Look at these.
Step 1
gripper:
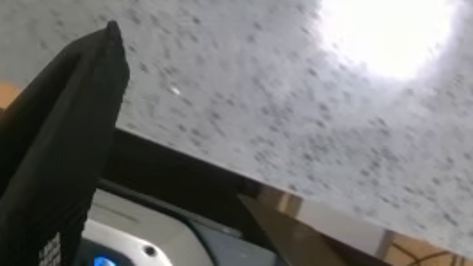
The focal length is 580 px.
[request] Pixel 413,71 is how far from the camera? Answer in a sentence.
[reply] The distance between the lens and pixel 413,71 is 20.9 cm.
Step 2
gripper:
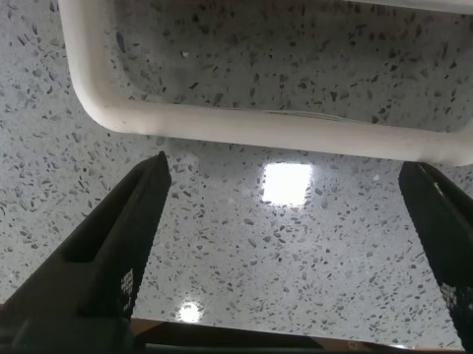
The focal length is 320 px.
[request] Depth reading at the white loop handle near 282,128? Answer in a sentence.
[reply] The distance between the camera and the white loop handle near 282,128 comes out to 11.0 cm.
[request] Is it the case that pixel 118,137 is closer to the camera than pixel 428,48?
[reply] no
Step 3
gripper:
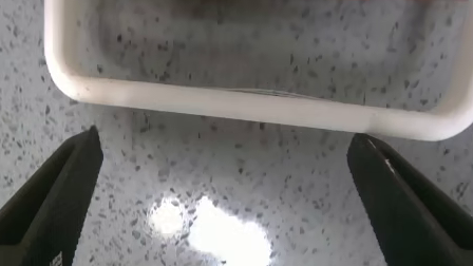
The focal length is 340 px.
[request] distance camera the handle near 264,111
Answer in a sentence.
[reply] Along the camera's viewing axis, the handle near 264,111 is 11.9 cm out.
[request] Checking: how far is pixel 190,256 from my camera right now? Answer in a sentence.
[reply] Measured from the camera, pixel 190,256 is 17.2 cm away.
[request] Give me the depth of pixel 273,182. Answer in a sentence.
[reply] From where the picture was taken, pixel 273,182 is about 16.9 cm away.
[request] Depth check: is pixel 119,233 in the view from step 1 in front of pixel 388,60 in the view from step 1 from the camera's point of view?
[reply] no
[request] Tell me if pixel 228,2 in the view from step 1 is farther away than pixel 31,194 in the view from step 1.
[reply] yes
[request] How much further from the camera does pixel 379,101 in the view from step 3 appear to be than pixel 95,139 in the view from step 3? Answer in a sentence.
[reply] From the viewpoint, pixel 379,101 in the view from step 3 is farther than pixel 95,139 in the view from step 3 by approximately 4.8 cm.
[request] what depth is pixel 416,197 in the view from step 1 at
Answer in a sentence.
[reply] Pixel 416,197 in the view from step 1 is at a depth of 24.0 cm.
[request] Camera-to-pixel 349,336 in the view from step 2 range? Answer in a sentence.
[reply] Pixel 349,336 in the view from step 2 sits 19.3 cm from the camera.
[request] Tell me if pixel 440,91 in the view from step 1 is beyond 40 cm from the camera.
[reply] no
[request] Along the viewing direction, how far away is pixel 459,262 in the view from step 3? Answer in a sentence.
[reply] The depth of pixel 459,262 in the view from step 3 is 7.4 cm.
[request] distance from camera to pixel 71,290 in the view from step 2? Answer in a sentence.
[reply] Pixel 71,290 in the view from step 2 lies at roughly 7.1 cm from the camera.
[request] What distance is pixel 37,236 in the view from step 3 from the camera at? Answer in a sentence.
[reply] The z-distance from the camera to pixel 37,236 in the view from step 3 is 7.4 cm.
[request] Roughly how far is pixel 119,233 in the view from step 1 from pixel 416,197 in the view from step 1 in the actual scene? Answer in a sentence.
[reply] Measured point to point, pixel 119,233 in the view from step 1 and pixel 416,197 in the view from step 1 are 19.0 cm apart.
